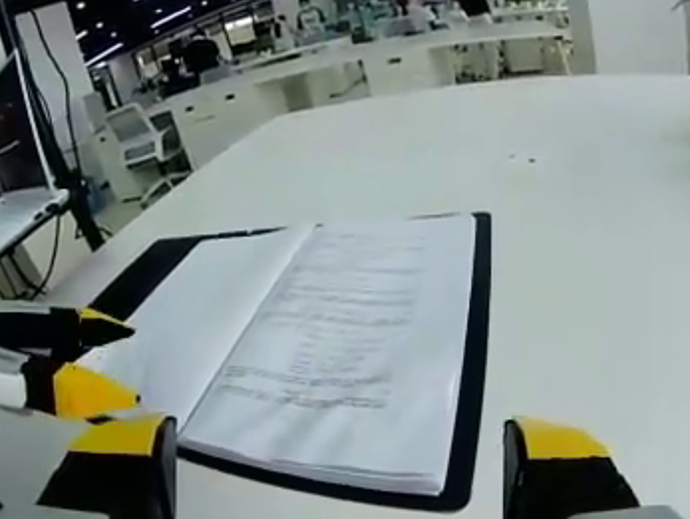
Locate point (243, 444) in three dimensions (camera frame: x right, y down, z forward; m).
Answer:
(-0.064, 0.120, 0.248)

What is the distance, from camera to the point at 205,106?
2.649m

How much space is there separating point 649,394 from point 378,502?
17.8 centimetres

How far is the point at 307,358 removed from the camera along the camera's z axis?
1.001ft

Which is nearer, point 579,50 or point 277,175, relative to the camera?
point 277,175

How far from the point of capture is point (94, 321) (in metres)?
0.255

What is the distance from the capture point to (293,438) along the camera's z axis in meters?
0.244

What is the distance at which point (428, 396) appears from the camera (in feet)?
0.806

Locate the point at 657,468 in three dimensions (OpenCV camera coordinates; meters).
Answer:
(0.173, 0.117, 0.163)

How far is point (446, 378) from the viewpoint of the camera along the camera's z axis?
0.844 feet

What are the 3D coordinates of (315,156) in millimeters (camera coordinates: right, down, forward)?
(-55, -191, 758)

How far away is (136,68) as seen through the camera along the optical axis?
499.5 cm

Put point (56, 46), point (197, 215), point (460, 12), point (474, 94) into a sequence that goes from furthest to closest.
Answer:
point (56, 46) → point (460, 12) → point (474, 94) → point (197, 215)

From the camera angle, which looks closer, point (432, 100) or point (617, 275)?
point (617, 275)

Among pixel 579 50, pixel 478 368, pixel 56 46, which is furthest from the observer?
pixel 56 46

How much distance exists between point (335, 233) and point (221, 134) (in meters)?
2.531

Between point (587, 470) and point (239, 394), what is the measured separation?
24.1 centimetres

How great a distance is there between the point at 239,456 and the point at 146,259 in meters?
0.413

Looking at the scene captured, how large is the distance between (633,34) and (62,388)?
3.003m

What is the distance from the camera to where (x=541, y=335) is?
275 millimetres

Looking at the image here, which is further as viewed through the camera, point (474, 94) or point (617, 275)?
point (474, 94)

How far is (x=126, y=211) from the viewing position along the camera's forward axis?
10.538 feet

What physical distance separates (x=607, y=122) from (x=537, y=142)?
0.526 ft
